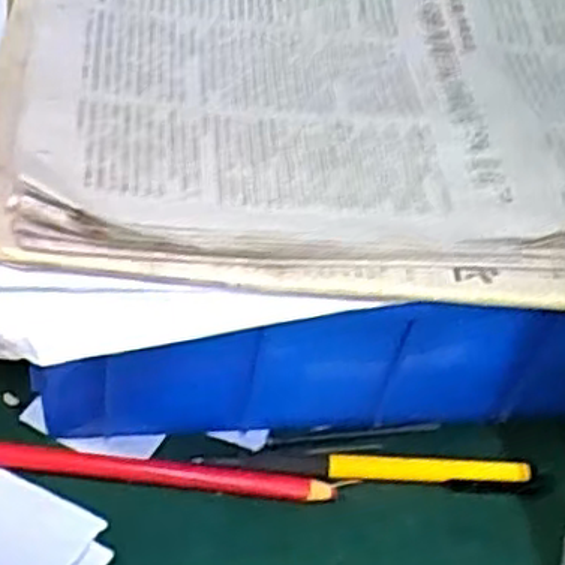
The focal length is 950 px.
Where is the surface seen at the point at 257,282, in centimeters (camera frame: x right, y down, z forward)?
(-0.9, 0.0, 31.1)

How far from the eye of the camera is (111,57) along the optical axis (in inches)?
14.56

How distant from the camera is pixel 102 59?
36.9cm

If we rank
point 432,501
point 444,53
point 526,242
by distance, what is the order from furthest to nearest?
point 444,53 > point 432,501 > point 526,242

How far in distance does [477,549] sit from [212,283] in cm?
15.1

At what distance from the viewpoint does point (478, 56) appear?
0.419 m

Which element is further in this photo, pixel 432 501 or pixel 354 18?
pixel 354 18

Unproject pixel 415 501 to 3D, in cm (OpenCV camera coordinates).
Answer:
(5.2, 8.6, 37.4)

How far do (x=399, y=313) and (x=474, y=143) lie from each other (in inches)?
3.04

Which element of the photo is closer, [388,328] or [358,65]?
[388,328]

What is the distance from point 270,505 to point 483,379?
98 mm

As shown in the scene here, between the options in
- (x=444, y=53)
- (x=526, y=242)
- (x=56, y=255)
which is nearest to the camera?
(x=56, y=255)

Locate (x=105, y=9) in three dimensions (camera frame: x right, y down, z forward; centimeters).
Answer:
(-7.1, -10.9, 39.0)

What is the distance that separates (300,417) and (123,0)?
185mm

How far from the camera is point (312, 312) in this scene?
1.026ft

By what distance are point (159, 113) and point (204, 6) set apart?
73mm

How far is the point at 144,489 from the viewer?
13.91 inches

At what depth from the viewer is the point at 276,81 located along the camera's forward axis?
38.5cm

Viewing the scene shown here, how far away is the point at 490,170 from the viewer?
0.359 m

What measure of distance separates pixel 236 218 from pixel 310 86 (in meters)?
0.089

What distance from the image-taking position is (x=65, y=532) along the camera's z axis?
33.5 cm

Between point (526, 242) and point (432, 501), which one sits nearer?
point (526, 242)

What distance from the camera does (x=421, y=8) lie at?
0.437 metres
